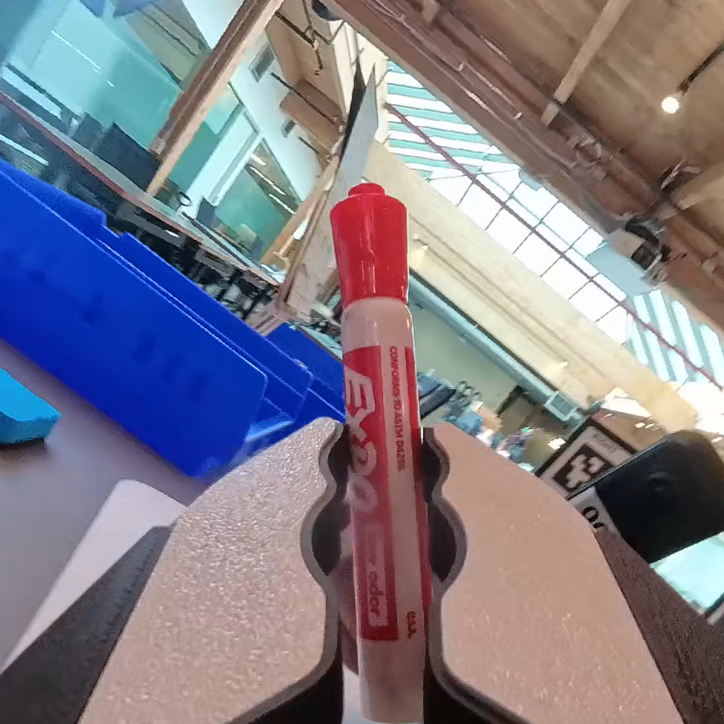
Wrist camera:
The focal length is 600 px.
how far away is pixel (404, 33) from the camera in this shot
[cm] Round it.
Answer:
537
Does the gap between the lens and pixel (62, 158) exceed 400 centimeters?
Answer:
No.
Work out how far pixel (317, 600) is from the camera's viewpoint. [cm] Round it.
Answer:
8
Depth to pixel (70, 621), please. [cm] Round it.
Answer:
7
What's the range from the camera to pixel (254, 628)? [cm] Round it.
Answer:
7
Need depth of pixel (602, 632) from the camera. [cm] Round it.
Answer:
7
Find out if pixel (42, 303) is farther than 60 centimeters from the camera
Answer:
No.
